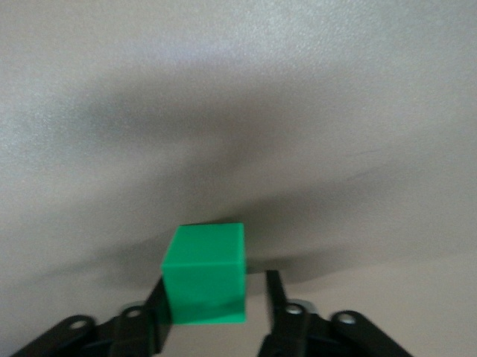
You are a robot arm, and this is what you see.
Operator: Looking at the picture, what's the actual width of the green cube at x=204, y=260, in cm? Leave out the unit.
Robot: 3.5
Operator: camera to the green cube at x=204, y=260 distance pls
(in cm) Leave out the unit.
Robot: 12.2
